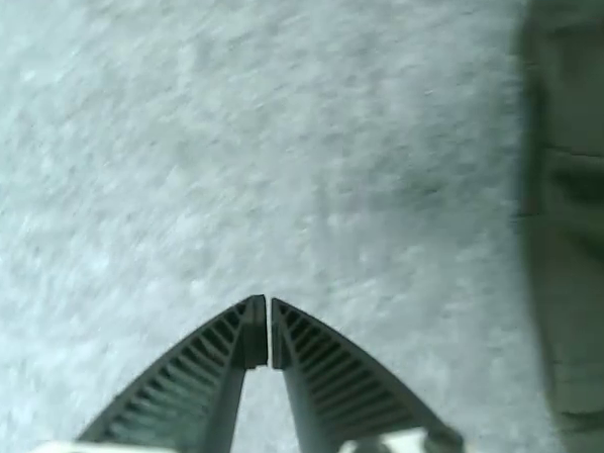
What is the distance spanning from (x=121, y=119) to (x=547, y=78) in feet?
0.60

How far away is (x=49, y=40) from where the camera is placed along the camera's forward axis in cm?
21.9

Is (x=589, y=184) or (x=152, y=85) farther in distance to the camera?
(x=152, y=85)

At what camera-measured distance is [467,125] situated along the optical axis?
185 millimetres

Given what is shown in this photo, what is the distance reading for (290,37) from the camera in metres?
0.20

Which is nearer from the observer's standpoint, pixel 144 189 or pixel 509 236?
pixel 509 236

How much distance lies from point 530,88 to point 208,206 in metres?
0.14

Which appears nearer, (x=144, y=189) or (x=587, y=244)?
(x=587, y=244)

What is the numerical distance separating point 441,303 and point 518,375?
4.1cm

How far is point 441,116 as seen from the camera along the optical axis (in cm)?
18.7

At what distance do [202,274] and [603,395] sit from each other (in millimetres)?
172

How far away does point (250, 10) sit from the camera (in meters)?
0.20

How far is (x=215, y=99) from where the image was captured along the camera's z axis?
0.20 metres

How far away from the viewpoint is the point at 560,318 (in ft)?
0.60

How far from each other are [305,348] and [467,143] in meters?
0.12

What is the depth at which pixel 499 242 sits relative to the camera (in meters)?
0.18

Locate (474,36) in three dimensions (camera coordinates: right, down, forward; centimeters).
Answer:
(6.8, -7.5, 18.4)

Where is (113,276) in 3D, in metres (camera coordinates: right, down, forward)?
(-0.090, 0.024, 0.217)

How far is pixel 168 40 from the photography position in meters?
0.21

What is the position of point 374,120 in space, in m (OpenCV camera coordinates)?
(0.030, -0.044, 0.192)

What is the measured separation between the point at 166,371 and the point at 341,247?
11.1 cm
